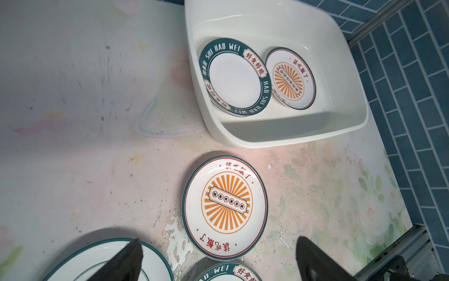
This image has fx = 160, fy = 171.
Sideways distance, fingertips to the lettered plate located at (236, 76)? (Unit: cm) Use signs: + is right.
Answer:
3.8
Teleop check: in the wrist view, should I jog up or down to line up with the lettered plate located at (236, 76), and how far? (Unit: cm) Count down as positive.
Answer:
-6.6
If the gripper moves 60 cm in the direction it points, is it still short of the lettered plate located at (236, 76), or not? Write 1 for yes and 0 for no.
Answer:
0
